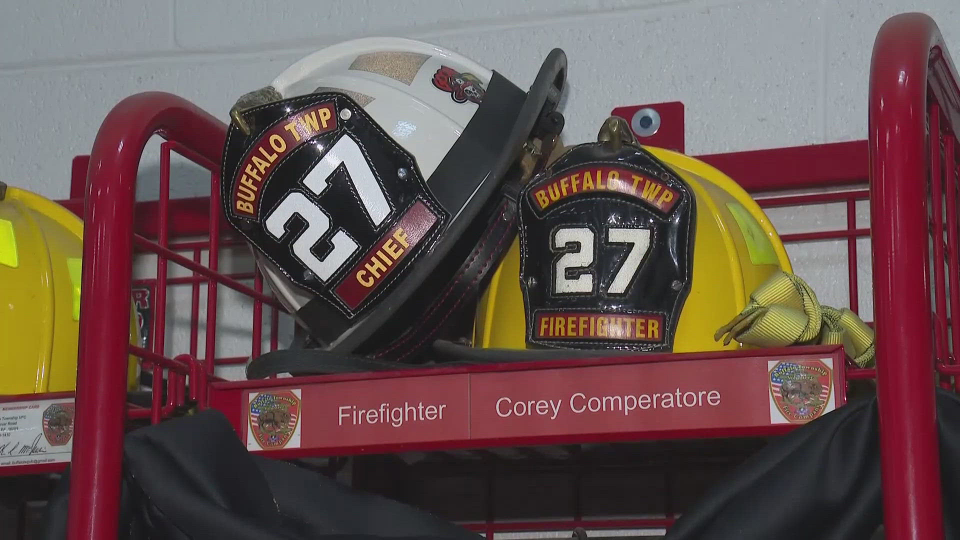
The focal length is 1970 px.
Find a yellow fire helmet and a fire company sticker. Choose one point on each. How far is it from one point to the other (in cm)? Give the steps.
Yellow fire helmet: pixel (626, 256), depth: about 141.5 cm
Fire company sticker: pixel (800, 390), depth: about 131.3 cm
Difference across the image: about 14.1 cm
Depth difference = 141.5 - 131.3 = 10.2 cm
Total distance = sqrt(difference across the image^2 + depth difference^2) = sqrt(14.1^2 + 10.2^2) = 17.4 cm
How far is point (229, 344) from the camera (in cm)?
189.3
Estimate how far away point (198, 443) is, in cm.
136.7
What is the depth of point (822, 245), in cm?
173.6
